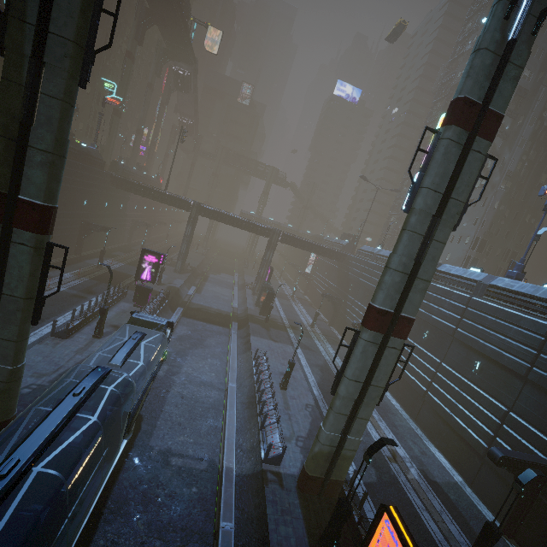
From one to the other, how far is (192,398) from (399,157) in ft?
260

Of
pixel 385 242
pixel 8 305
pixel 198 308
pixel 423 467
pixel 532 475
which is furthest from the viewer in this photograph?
pixel 385 242

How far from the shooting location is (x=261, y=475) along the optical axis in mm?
14188

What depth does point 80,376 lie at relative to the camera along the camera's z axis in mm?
11945

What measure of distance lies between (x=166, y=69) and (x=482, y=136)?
8805 cm

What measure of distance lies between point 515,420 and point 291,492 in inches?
571

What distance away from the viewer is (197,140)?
78000 millimetres

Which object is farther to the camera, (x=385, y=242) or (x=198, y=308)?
(x=385, y=242)

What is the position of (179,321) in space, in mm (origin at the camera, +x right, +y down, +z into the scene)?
(-10532, 5385, 30500)

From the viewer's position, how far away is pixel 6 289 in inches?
397

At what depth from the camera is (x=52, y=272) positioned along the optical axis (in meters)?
29.5

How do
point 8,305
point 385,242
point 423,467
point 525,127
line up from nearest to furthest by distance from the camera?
point 8,305 < point 423,467 < point 525,127 < point 385,242

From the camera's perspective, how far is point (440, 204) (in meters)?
11.5

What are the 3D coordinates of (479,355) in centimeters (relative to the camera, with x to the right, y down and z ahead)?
(1533, 613, 2031)

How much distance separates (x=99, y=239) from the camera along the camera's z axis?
43594 mm

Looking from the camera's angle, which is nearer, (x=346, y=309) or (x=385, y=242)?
(x=346, y=309)

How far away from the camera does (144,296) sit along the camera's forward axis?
27.9 m

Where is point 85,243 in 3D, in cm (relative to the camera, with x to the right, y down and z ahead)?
(-2726, -439, 3956)

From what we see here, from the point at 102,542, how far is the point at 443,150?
2011 centimetres

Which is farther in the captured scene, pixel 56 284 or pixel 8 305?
pixel 56 284

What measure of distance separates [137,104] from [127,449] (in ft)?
249

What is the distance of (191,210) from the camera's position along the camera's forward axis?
43.3 metres

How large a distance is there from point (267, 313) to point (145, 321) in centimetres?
2117
